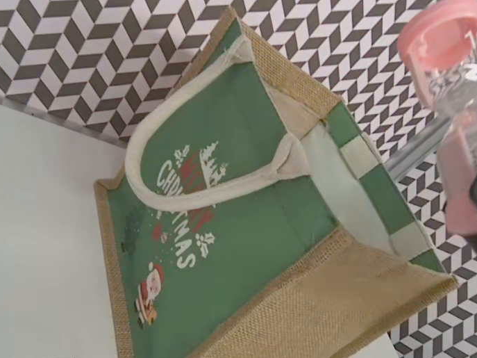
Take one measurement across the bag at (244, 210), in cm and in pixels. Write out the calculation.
Actual size: about 30.8 cm
Opposite edges: (110, 297), (363, 135)
Size in the image = sqrt((363 - 110)^2 + (297 - 135)^2) = 300 px
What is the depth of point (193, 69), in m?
0.443
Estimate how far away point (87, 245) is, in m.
0.470
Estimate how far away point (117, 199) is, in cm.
49.5
